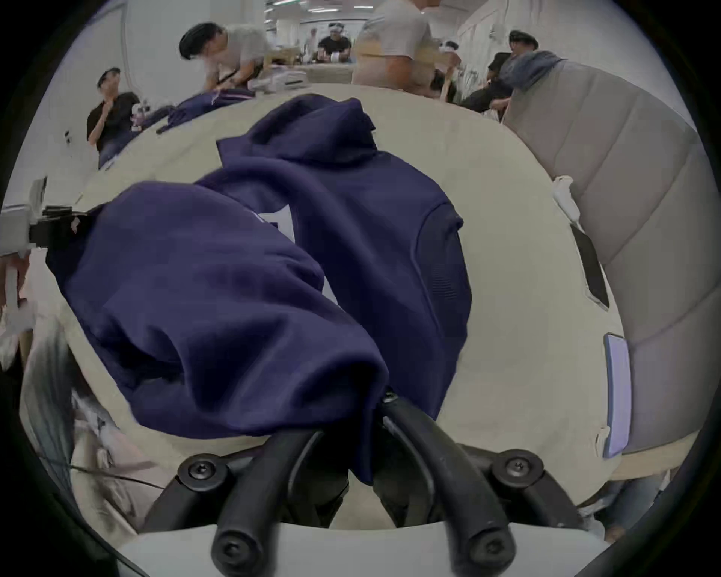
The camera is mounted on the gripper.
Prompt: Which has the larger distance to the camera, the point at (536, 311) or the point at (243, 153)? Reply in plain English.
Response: That's the point at (243, 153).

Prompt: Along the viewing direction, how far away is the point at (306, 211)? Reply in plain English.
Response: The camera is 17.6 centimetres from the point at (306, 211).

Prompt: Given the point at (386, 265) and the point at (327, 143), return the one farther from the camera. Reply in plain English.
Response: The point at (327, 143) is the farther one.

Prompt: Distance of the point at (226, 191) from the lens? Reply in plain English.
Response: I'd estimate 18.3 centimetres.

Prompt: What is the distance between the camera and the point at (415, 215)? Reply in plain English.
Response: The point at (415, 215) sits about 17.8 centimetres away.

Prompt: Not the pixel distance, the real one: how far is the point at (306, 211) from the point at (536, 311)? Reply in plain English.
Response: I get 23.2 centimetres.

